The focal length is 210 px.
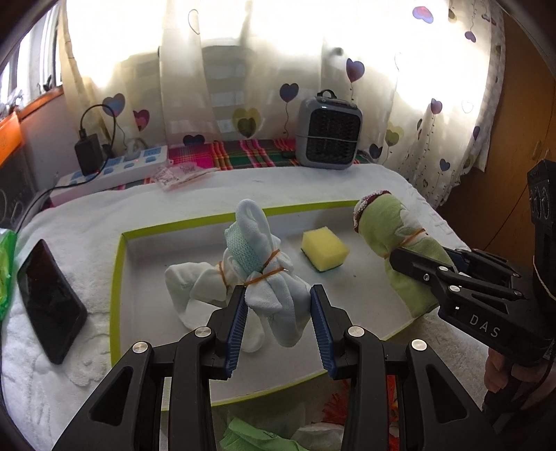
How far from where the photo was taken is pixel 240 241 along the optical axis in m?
0.11

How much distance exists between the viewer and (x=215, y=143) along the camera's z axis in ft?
1.34

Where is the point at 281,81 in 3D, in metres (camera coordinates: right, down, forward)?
(0.007, -0.307, 0.343)

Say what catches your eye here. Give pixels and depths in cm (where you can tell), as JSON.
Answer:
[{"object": "green-rimmed white tray", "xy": [116, 278], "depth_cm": 13.1}, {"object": "yellow sponge", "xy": [323, 250], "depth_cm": 18.2}, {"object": "black phone", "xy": [48, 301]}, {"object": "grey heater", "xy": [328, 133], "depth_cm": 32.9}]

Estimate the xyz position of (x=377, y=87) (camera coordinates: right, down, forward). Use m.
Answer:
(0.240, -0.358, 0.382)

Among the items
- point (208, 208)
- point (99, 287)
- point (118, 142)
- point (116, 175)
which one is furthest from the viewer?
point (118, 142)

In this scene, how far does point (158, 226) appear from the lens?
0.17 m

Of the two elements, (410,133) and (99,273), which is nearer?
(99,273)

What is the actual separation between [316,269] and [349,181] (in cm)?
20.8

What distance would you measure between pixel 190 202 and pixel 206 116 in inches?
8.72

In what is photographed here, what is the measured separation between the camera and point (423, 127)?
1.921ft

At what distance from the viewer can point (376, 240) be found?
0.17 metres

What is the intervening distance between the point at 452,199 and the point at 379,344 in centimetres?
100.0

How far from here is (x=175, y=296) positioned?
141 millimetres

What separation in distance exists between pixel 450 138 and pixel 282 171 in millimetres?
708

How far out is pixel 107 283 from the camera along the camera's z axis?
155mm

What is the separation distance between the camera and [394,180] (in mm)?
379

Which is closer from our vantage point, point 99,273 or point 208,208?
point 99,273
